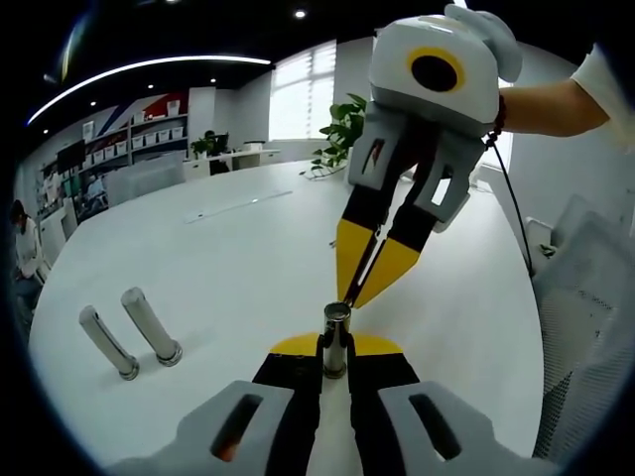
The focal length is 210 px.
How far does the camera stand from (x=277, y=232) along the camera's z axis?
1.067ft

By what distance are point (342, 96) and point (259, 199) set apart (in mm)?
2779

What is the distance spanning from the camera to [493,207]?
601 millimetres

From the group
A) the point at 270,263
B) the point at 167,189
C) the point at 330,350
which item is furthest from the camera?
the point at 167,189

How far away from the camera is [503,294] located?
0.197 meters

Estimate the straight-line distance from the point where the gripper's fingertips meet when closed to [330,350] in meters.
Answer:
0.010

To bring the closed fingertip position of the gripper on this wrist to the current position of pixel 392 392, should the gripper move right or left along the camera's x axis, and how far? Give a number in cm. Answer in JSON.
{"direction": "right", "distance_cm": 1.8}

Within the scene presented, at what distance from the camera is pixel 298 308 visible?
18.4 centimetres

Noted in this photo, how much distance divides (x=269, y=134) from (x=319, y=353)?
179.32 inches

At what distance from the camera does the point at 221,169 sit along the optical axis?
3.495m

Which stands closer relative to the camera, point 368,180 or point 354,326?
point 368,180

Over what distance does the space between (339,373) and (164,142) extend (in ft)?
17.188

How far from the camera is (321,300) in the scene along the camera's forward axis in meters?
0.195

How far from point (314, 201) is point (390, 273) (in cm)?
37.7

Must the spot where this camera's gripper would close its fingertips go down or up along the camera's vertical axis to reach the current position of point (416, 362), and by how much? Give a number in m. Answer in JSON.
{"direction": "down", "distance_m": 0.033}

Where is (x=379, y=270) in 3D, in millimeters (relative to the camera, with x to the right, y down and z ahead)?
(28, 17, 123)

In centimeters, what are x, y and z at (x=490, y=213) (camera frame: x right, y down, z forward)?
(50.0, -9.0, 52.2)

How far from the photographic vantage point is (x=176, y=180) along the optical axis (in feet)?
2.483

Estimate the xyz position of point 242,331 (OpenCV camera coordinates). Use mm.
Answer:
(-75, 75, 153)

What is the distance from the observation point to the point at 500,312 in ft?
0.554

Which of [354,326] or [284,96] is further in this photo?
[284,96]

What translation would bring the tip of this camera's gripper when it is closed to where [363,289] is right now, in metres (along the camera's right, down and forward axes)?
(0.016, -0.030, 0.010)

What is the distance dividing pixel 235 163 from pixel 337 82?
2.301m

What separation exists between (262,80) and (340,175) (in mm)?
4475

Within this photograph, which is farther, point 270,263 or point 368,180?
point 270,263

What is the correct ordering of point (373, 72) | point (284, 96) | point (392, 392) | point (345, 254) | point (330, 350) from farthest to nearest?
point (284, 96) > point (345, 254) > point (330, 350) > point (373, 72) > point (392, 392)

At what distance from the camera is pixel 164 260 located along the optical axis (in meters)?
0.231
